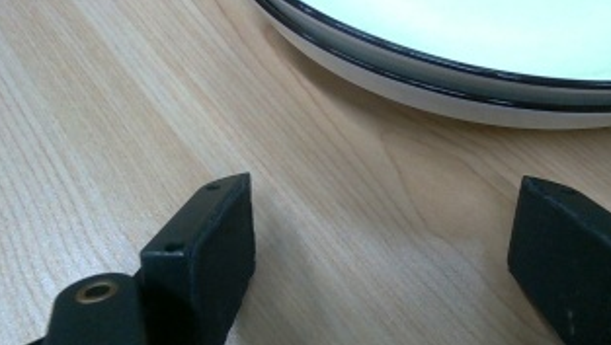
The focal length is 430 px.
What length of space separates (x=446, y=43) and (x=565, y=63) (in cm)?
3.5

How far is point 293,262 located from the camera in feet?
0.344

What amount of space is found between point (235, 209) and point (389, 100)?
0.222 feet

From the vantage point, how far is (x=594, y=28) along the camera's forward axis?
0.126 m

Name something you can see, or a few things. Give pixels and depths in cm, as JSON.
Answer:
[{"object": "dark-rimmed dish", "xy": [514, 20], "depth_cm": 13.2}]

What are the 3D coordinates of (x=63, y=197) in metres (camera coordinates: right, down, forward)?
(-0.065, 0.007, 0.120)

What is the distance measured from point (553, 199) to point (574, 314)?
2.0 centimetres

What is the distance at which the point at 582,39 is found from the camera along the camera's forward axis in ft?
0.408

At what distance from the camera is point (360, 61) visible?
9.5 centimetres

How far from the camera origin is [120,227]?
0.114 metres

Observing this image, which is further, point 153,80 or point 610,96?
point 153,80

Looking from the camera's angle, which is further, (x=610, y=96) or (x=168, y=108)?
(x=168, y=108)

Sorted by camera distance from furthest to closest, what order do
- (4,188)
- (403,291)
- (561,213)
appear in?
1. (4,188)
2. (403,291)
3. (561,213)

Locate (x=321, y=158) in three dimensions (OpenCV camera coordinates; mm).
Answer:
(5, -4, 120)

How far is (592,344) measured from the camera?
0.062m

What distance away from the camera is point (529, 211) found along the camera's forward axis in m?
0.080

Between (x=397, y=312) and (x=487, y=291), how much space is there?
0.022 meters

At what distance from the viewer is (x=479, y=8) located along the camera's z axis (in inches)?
5.36
